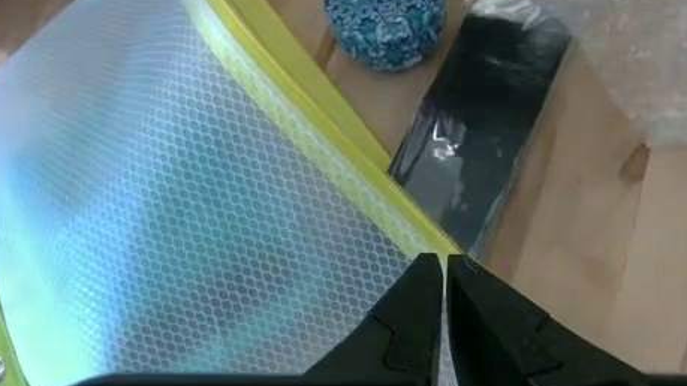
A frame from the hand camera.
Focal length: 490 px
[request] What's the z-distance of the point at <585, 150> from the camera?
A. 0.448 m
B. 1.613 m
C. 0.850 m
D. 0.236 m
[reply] D.
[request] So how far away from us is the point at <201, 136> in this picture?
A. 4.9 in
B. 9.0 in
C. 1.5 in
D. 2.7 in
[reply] B.
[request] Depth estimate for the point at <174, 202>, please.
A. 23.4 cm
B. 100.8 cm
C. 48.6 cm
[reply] A.
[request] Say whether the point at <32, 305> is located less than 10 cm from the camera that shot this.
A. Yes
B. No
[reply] B.
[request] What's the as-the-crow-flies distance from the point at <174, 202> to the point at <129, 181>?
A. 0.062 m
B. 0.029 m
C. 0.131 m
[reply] B.
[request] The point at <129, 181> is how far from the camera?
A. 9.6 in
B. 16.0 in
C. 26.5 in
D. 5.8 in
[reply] A.
